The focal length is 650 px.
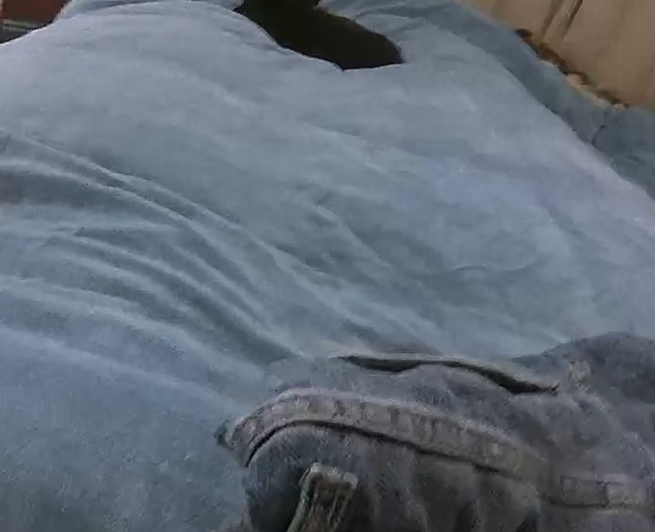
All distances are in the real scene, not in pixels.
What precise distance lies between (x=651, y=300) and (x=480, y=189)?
21.4cm

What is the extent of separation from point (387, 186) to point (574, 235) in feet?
0.707

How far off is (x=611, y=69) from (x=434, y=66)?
1096 mm

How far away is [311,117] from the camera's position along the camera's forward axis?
29.53 inches

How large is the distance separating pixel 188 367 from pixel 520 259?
15.30 inches

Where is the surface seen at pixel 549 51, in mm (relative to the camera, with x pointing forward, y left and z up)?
(1944, -719, 715)

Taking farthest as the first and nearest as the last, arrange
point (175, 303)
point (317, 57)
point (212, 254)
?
1. point (317, 57)
2. point (212, 254)
3. point (175, 303)

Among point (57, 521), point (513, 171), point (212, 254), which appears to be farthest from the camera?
point (513, 171)

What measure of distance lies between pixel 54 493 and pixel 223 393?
104 mm

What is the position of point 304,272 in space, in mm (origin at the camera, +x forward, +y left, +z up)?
(429, 15, -4)

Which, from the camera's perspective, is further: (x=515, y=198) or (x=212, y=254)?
(x=515, y=198)

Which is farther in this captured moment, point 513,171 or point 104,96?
point 513,171

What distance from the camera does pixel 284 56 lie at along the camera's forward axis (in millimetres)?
1020

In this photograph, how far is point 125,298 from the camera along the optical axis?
0.298m

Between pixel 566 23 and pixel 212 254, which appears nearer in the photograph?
pixel 212 254

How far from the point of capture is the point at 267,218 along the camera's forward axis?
1.567 feet

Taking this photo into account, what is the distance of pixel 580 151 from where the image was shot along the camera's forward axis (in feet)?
3.146

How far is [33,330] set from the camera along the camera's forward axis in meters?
0.230

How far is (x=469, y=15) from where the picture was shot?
165.1 cm

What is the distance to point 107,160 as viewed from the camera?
1.459 ft

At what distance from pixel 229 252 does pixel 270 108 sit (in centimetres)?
37.0

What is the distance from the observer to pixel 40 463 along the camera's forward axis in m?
0.170

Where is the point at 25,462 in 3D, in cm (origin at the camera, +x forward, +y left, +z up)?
(16.8, 8.7, -5.5)
